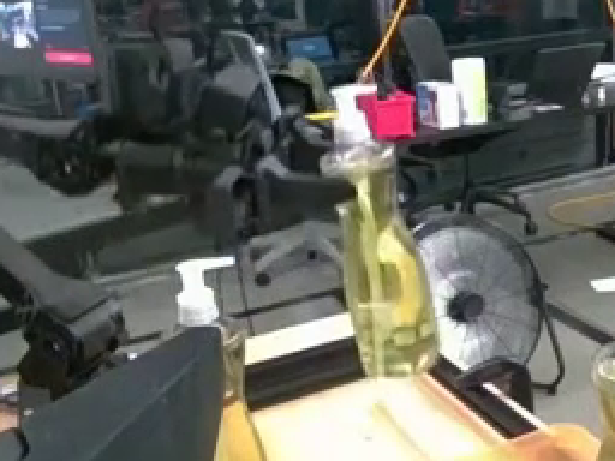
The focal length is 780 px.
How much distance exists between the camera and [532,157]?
4.881 metres

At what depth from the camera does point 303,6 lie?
3.950m

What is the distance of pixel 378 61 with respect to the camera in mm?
3002

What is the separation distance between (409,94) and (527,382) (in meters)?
2.048

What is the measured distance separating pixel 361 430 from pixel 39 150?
1.336 feet

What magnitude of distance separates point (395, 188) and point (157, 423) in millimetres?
570

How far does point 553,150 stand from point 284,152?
4597mm

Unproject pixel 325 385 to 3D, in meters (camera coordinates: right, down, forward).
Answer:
(0.023, 0.177, 0.897)

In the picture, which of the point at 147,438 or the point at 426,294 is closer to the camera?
the point at 147,438

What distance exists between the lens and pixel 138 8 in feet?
12.274

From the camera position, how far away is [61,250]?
3.767 feet

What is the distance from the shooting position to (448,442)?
75.3cm

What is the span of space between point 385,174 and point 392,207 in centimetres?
3.0

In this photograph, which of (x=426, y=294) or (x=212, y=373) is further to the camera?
(x=426, y=294)

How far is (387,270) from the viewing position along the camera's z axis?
0.640 m

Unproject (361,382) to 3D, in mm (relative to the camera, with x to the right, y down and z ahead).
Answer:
(64, 175, 895)

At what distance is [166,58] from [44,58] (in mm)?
744

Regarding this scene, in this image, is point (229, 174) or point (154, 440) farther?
point (229, 174)

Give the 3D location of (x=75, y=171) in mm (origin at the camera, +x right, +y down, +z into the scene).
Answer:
(-194, -50, 680)

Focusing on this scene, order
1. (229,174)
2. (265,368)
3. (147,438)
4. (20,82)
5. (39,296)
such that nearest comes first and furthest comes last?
1. (147,438)
2. (229,174)
3. (39,296)
4. (265,368)
5. (20,82)

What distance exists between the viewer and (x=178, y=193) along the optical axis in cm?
65.8

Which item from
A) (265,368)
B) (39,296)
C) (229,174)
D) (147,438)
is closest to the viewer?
(147,438)

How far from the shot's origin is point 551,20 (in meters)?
4.400
